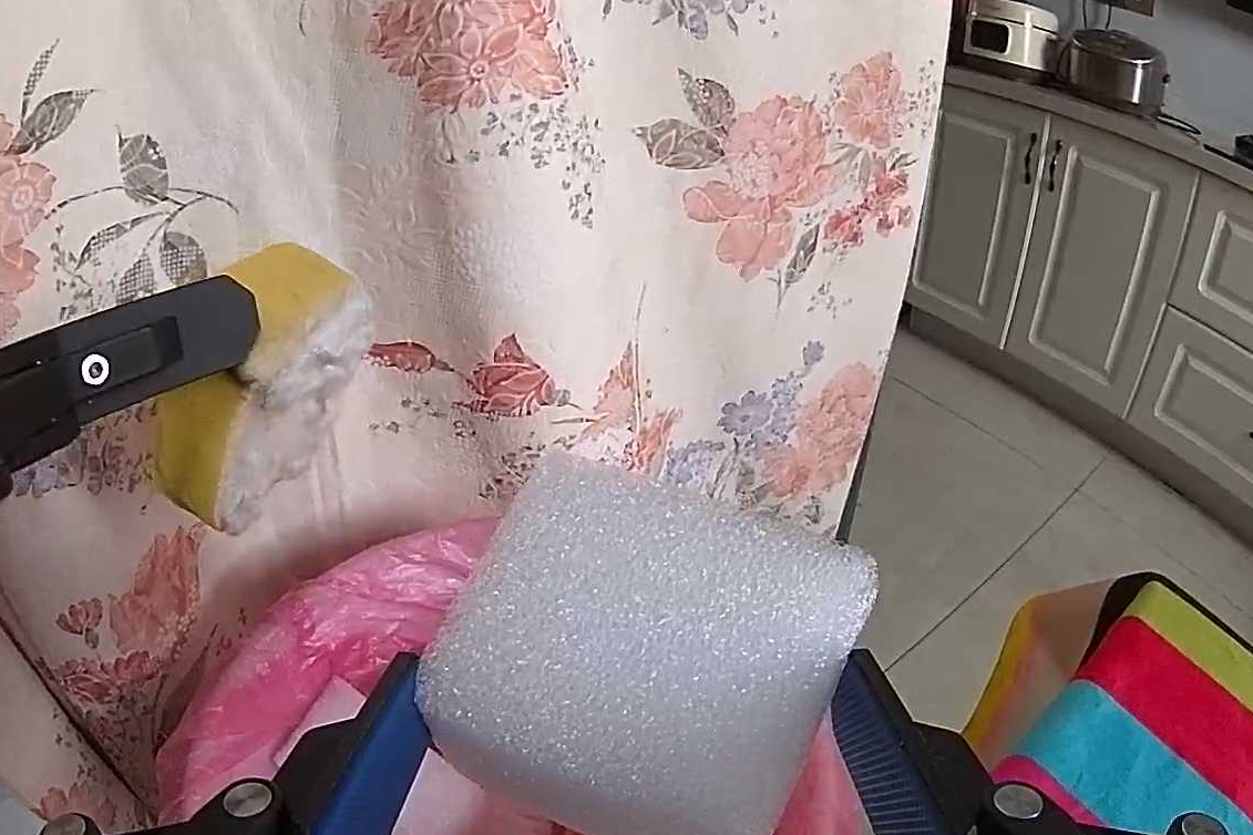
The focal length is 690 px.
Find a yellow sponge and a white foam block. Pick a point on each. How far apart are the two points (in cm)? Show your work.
Yellow sponge: pixel (236, 434), depth: about 13.1 cm
White foam block: pixel (636, 663), depth: about 11.0 cm
Offset across the image: about 9.6 cm
Depth offset = 13.1 - 11.0 = 2.1 cm
Distance = sqrt(offset across the image^2 + depth offset^2) = sqrt(9.6^2 + 2.1^2) = 9.8 cm
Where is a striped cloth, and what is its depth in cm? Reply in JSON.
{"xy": [1171, 719], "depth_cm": 26.6}
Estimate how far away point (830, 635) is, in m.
0.113
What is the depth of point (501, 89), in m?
0.222
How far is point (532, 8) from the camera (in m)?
0.210
